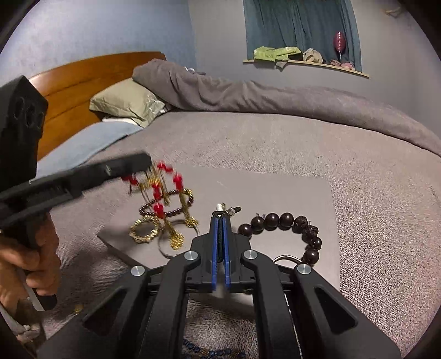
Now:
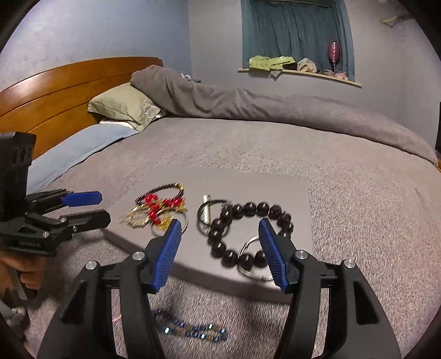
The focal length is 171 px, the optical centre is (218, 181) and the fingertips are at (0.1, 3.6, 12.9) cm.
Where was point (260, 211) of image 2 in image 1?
[283, 223]
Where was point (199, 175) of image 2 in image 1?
[212, 177]
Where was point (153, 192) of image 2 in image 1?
[159, 199]
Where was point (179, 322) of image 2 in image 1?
[194, 347]
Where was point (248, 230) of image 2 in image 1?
[270, 245]
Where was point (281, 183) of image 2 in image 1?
[302, 186]
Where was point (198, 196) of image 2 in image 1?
[210, 204]
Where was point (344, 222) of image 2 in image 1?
[367, 229]
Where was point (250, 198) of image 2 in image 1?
[270, 208]
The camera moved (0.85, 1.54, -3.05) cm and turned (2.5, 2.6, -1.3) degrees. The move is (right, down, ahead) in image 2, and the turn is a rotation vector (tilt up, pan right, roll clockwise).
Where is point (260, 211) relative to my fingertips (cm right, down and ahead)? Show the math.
Same point in image 1: (283, 223)
Lens distortion: too large to triangulate
Depth ≈ 18.4 cm
Right of the camera ≈ 4.7 cm
Down from the camera ≈ 3.3 cm
Offset = (right, down, depth) - fingertips = (4.7, 3.3, 18.4) - (0.1, 3.6, 12.9) = (4.6, -0.3, 5.5) cm
Is that point where the fingertips would close? no
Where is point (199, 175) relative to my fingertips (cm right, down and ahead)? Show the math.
Same point in image 1: (212, 177)
Lens distortion: small
Corrected for the turn = (212, 177) rotated by (-2.5, -2.6, 1.3) degrees = (204, 184)
Disparity in y = 184 - 175 = 9 px, too small to triangulate
Depth ≈ 27.7 cm
Right of the camera = (x - centre x) · depth / focal length = (199 - 218) · 27.7 / 171 = -3.1 cm
Down from the camera = (y - centre y) · depth / focal length = (175 - 181) · 27.7 / 171 = -1.0 cm
Offset = (right, down, depth) - fingertips = (-3.1, -1.0, 27.7) - (0.1, 3.6, 12.9) = (-3.2, -4.6, 14.8) cm
Is that point where the fingertips would close? no
